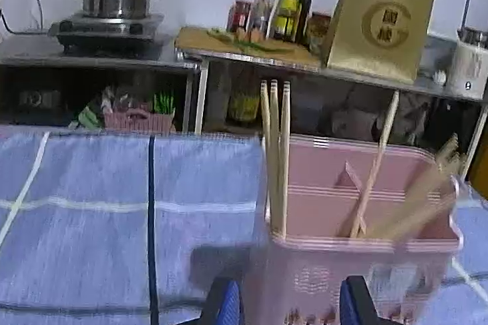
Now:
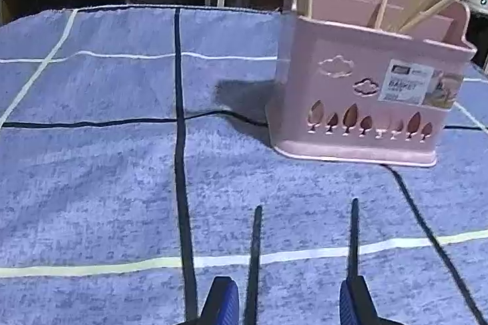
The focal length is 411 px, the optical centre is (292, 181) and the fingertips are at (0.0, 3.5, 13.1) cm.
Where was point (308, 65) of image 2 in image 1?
[283, 278]
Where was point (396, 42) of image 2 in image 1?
[376, 250]
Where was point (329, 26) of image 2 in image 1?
[304, 246]
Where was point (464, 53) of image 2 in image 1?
[451, 248]
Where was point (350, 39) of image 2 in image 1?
[327, 252]
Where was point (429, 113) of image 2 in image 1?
[411, 305]
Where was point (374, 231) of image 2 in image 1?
out of view
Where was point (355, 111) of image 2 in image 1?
[333, 311]
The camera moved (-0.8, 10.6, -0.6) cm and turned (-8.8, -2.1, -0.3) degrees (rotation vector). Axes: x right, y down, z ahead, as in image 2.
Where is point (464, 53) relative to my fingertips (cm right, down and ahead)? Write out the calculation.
Match in image 1: (451, 248)
Lens distortion: too large to triangulate
Depth by eye ≈ 28.7 cm
Right of the camera ≈ 13.3 cm
Down from the camera ≈ -10.0 cm
Offset = (right, down, depth) − fingertips = (13.3, -10.0, 28.7) − (0.0, 3.5, 13.1) = (13.3, -13.5, 15.6) cm
Between the fingers? no
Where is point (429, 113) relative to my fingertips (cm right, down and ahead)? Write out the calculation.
Match in image 1: (411, 305)
Lens distortion: too large to triangulate
Depth by eye ≈ 32.1 cm
Right of the camera ≈ 11.2 cm
Down from the camera ≈ -5.6 cm
Offset = (right, down, depth) − fingertips = (11.2, -5.6, 32.1) − (0.0, 3.5, 13.1) = (11.2, -9.1, 19.0) cm
Between the fingers? no
